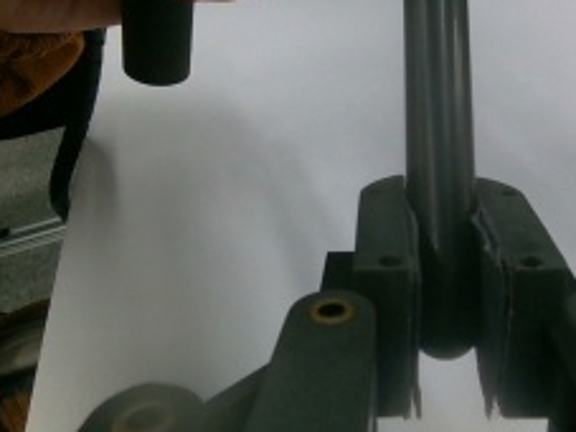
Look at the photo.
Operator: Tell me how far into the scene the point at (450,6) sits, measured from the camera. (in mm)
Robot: 81 mm
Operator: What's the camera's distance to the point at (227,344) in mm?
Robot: 210 mm
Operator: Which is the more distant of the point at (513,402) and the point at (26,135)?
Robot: the point at (26,135)
